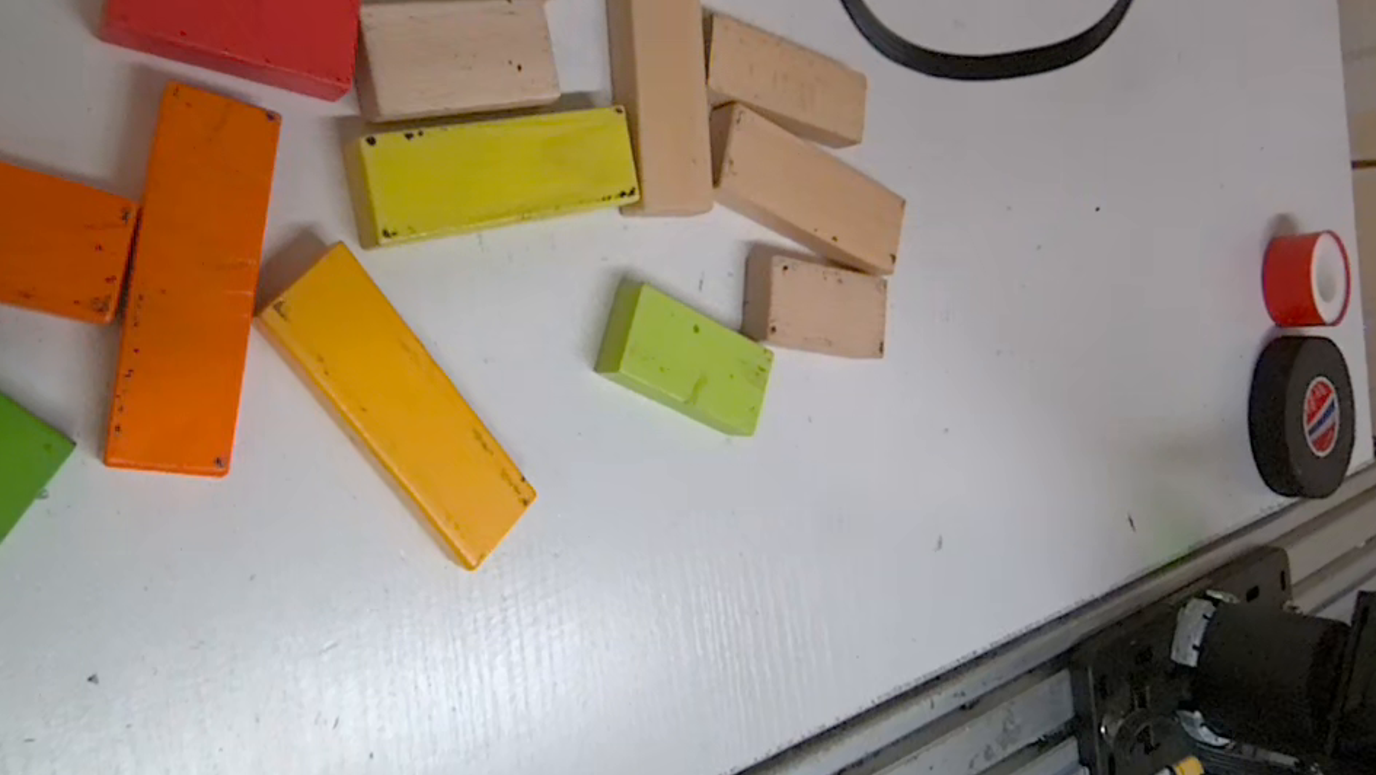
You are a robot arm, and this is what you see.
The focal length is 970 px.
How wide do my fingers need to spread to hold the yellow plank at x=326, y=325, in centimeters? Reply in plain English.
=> A gripper closing on the yellow plank at x=326, y=325 needs an opening of about 2.8 centimeters.
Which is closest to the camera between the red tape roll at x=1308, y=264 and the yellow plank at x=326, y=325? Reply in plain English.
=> Comparing the red tape roll at x=1308, y=264 with the yellow plank at x=326, y=325, the nearer to the camera is the yellow plank.
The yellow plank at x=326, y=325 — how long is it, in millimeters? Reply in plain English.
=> Measured end to end, the yellow plank at x=326, y=325 is approximately 88 millimeters.
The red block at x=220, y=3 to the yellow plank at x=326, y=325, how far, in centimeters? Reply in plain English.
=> Measured in 3D, the distance from the red block at x=220, y=3 to the yellow plank at x=326, y=325 is 7.9 centimeters.
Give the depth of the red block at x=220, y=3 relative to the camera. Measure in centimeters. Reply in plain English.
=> The camera sees the red block at x=220, y=3 at a depth of 24.2 centimeters.
